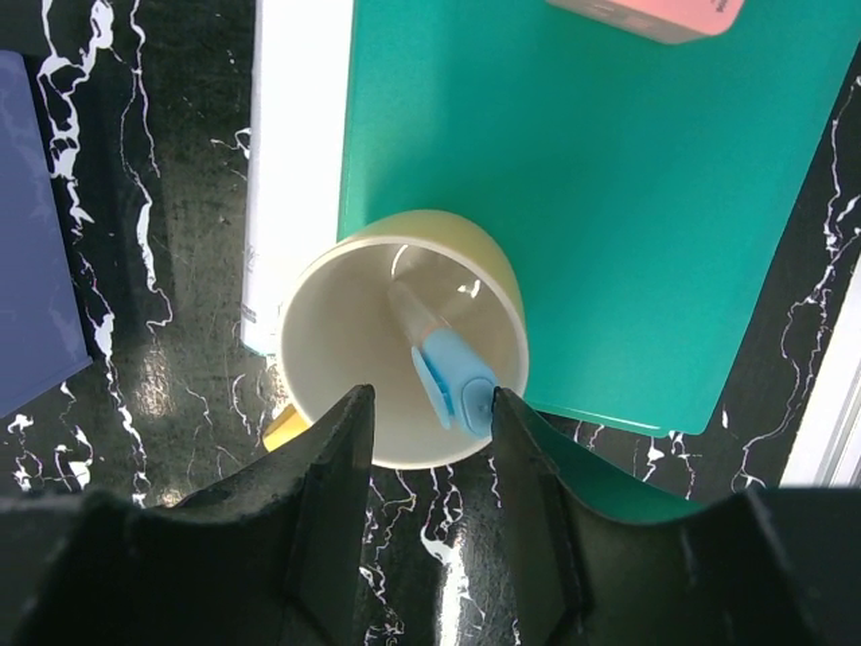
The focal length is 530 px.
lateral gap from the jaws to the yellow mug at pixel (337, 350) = 4 cm left.
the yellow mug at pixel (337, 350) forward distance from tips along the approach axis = 4 cm.
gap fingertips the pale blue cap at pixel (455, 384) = 1 cm.
